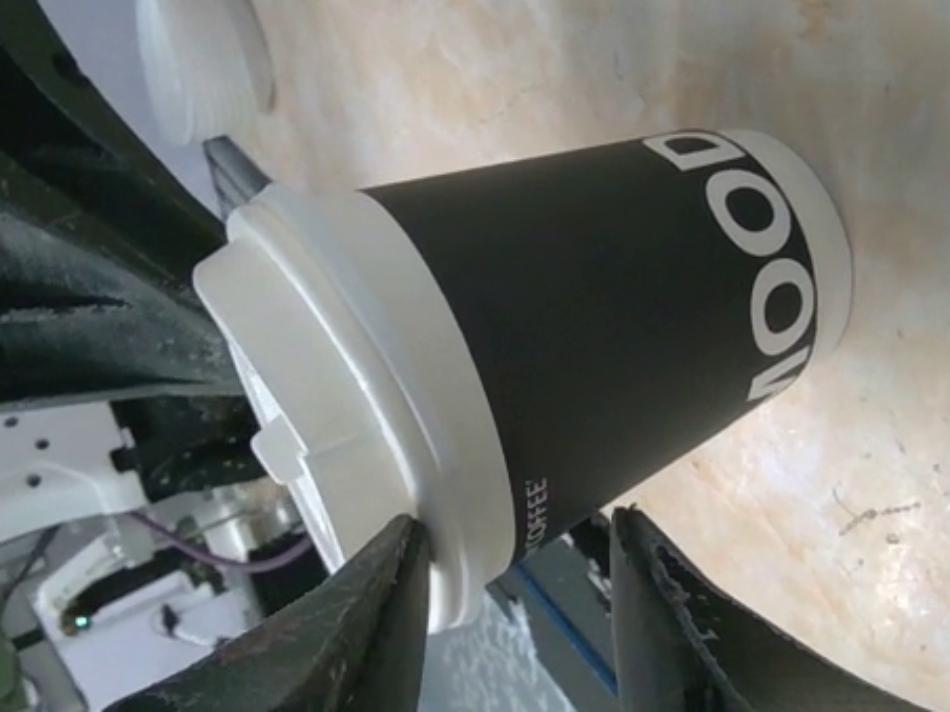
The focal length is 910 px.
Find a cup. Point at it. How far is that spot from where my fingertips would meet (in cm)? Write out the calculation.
Where the fingertips would meet: pixel (520, 526), depth ≈ 14.9 cm
Cup: pixel (509, 326), depth ≈ 15.0 cm
Forward = object depth - fingertip depth = 15.0 - 14.9 = 0.1 cm
Right of the fingertips ≈ -0.2 cm
Down from the fingertips ≈ -3.3 cm
Distance = √(forward² + right² + down²) = √(0.1² + (-0.2)² + (-3.3)²) = 3.3 cm
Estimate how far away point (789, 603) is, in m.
0.269
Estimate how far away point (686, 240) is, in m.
0.172
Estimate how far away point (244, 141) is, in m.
0.643
